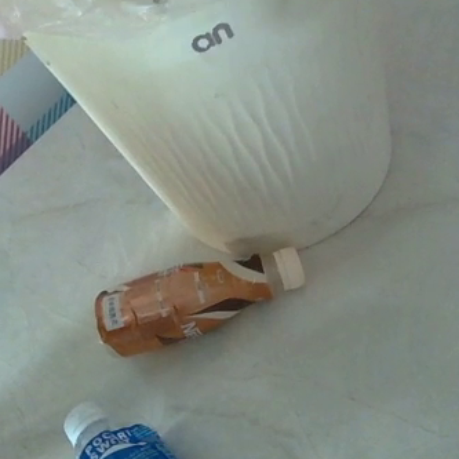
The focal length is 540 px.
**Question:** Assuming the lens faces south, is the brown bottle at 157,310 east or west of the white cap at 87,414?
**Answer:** west

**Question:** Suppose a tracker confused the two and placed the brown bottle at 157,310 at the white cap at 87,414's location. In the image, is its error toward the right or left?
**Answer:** left

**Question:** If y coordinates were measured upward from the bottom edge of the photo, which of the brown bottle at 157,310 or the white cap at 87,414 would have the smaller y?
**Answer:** the white cap

